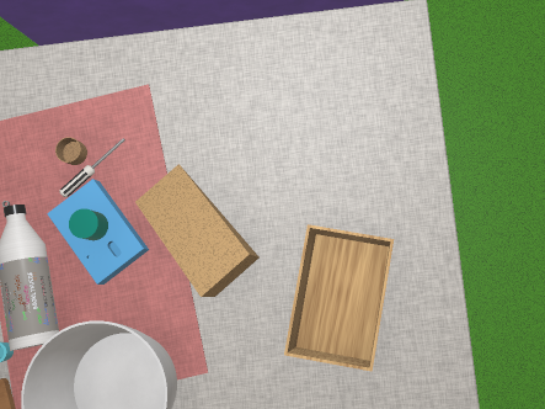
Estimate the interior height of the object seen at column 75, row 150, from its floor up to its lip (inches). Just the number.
1
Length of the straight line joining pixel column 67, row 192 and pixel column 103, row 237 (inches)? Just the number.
4
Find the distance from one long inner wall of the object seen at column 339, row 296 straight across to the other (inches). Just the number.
4
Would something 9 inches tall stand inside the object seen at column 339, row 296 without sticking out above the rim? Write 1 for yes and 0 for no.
0
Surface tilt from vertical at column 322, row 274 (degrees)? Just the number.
90
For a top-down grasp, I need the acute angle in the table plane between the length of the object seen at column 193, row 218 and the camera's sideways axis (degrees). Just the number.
49
